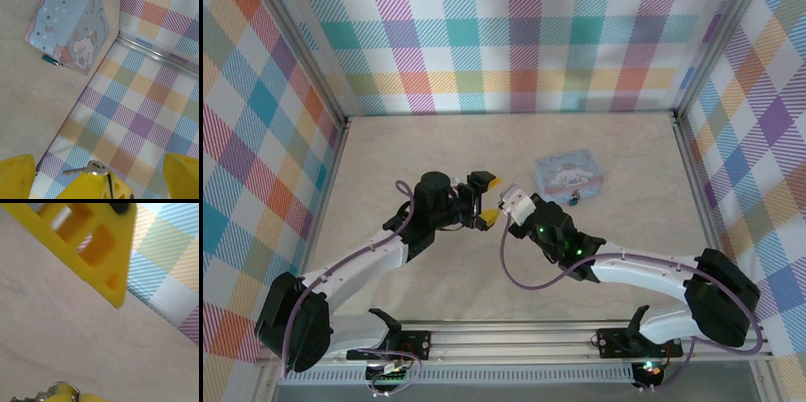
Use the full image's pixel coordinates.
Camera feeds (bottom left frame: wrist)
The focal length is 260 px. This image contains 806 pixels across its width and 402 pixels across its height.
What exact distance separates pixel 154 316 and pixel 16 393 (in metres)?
0.355

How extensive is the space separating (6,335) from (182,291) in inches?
14.86

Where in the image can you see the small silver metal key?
(37, 397)

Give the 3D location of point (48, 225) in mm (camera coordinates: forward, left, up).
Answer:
(64, 13, 19)

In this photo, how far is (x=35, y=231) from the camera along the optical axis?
0.061 m

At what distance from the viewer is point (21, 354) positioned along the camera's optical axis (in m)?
0.348

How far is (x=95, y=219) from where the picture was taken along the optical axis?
70 millimetres

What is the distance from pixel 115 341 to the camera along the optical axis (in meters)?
0.456

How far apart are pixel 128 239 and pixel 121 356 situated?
37.2 centimetres

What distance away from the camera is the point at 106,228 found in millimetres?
73

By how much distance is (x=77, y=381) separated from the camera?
0.356 metres

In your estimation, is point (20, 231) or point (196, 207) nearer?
point (196, 207)

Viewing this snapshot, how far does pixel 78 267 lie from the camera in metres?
0.073

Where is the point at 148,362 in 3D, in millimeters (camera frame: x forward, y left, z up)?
(451, -84, -104)

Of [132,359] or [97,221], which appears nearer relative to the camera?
[97,221]

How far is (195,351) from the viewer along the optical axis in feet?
1.765

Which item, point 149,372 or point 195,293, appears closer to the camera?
point 149,372

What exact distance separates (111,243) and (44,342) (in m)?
0.327
